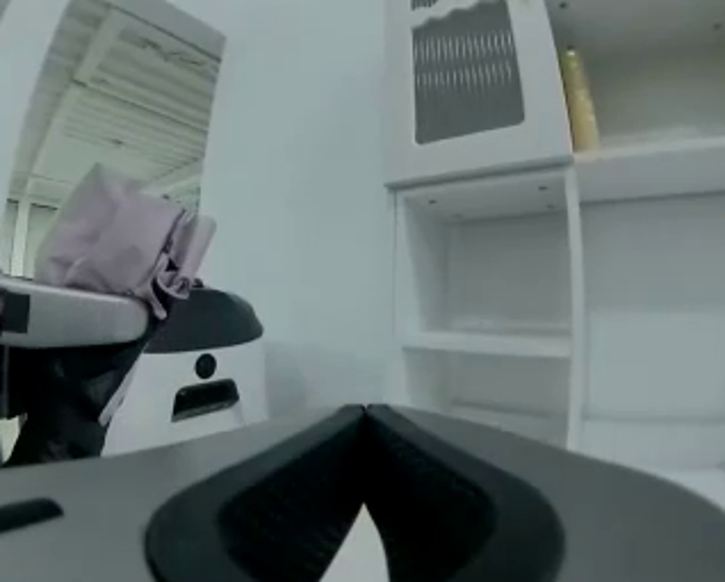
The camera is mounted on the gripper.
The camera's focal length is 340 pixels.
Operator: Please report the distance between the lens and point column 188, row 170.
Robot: ~383.8 centimetres
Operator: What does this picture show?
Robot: It shows a gripper's view of a white room with a mostly bare shelving unit on the right and a pale purplish cloth-like bundle beside some white and dark equipment on the left.
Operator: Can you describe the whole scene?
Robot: A dark gripper sits at the bottom of the view, facing a white wall and a mostly empty white shelving unit with a tall yellowish item on an upper shelf. On the left, a pale pinkish-purple cloth-like item is bundled at the end of a grey arm-like part, in front of a white machine with a dark top. Behind them, an opening or mirror shows a white ceiling with beams.
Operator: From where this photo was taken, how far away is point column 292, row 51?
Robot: ~110.3 centimetres
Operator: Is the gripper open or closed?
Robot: The gripper looks closed, with its fingertips together.
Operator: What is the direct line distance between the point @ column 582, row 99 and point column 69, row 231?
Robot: ~65.8 centimetres
